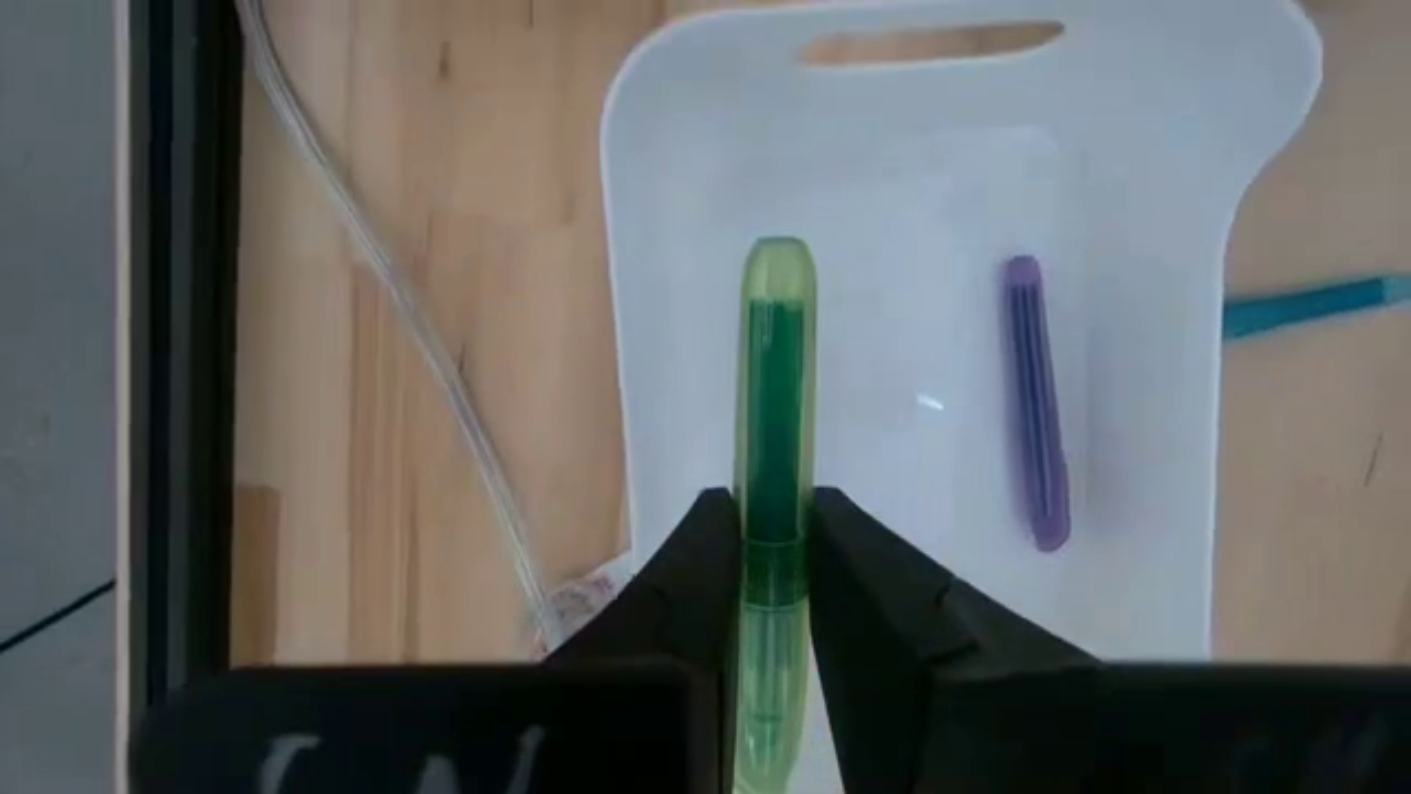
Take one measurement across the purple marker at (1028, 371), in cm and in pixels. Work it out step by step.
Actual span ≈ 9.2 cm
Edge pixels: (1014, 259), (1052, 550)
Apparent span = √((1052 − 1014)² + (550 − 259)²) = 293 px
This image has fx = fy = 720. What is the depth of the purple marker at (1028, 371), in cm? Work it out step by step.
Distance = focal length × actual span ÷ apparent span = 720 × 9.2 ÷ 293 = 22.6 cm
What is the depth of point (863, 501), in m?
0.226
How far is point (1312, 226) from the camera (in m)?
0.210
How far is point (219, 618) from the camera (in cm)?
24.5
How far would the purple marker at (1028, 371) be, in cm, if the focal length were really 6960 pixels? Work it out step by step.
Distance = focal length × actual span ÷ apparent span = 6960 × 9.2 ÷ 293 = 218.5 cm
